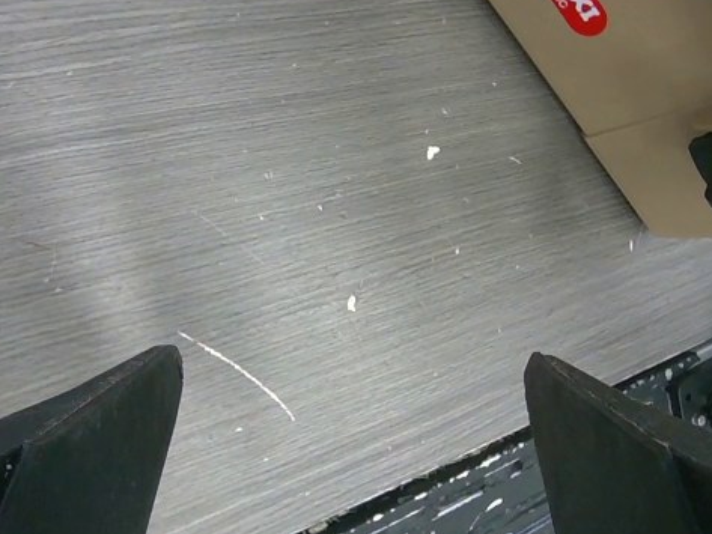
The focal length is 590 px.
camera range to the spot at pixel <691, 339> - 47 cm.
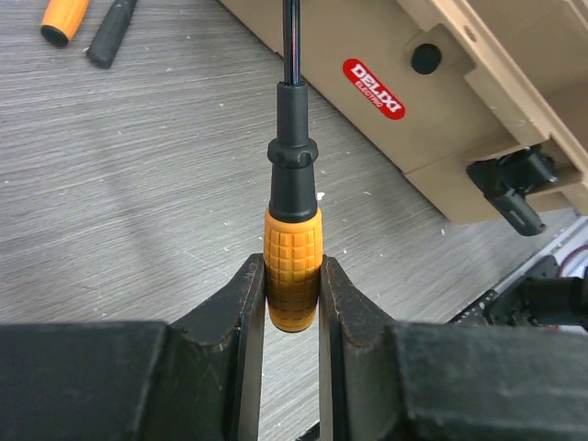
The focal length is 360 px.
camera range to the spot at pixel <447, 97> - 31 cm.
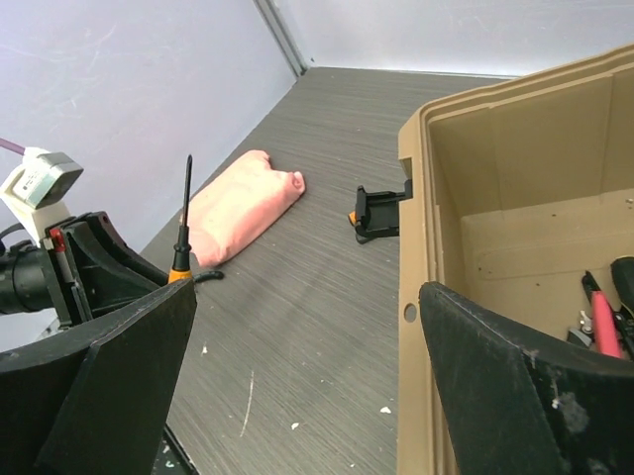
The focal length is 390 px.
camera range to the spot at pixel <598, 332> - 33 cm.
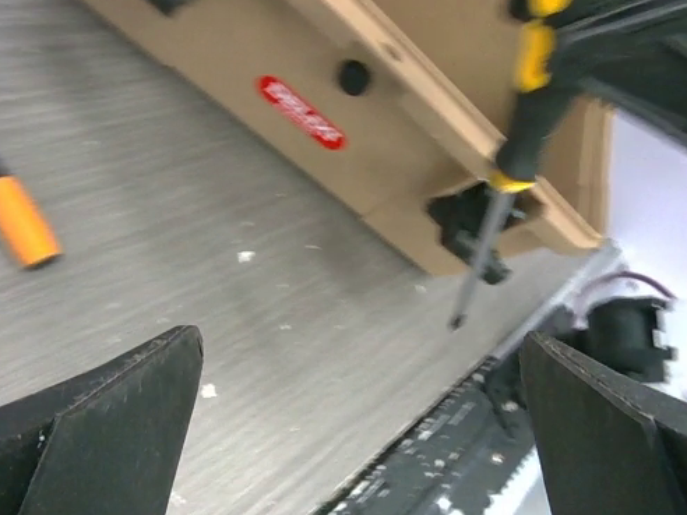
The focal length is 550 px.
camera range to the spot at pixel <497, 154> - 21 cm.
